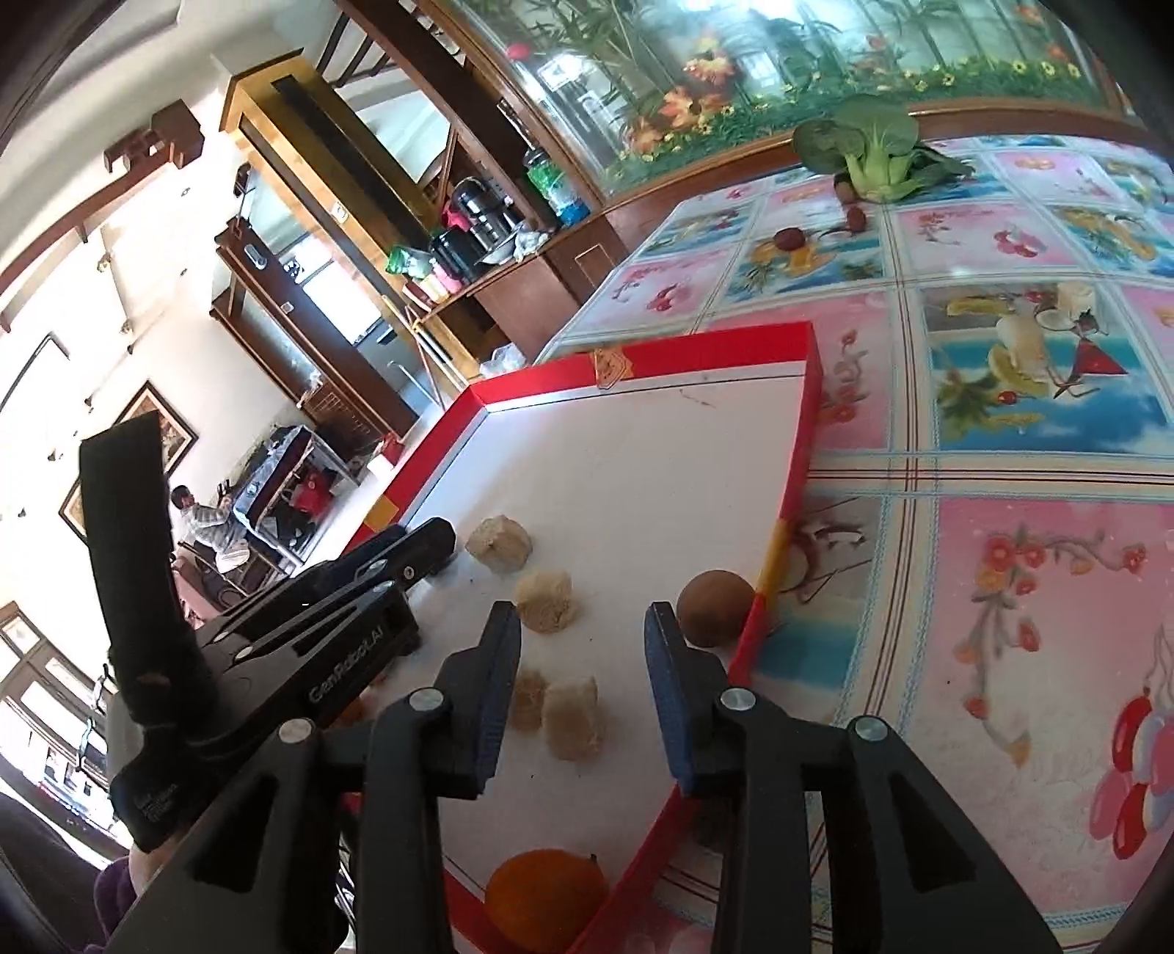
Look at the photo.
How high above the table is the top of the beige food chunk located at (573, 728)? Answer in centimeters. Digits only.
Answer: 1.7
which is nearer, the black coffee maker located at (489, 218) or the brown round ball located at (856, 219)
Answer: brown round ball
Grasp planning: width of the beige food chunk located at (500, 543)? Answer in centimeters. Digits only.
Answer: 2.8
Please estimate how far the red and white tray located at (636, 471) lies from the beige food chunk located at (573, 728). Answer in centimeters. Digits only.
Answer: 12.2
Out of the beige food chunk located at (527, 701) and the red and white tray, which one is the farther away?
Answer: red and white tray
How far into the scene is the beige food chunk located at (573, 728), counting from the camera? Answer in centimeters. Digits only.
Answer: 13.1
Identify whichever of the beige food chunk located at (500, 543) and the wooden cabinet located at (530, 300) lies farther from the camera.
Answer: wooden cabinet
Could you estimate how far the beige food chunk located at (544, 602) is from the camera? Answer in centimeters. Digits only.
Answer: 16.2
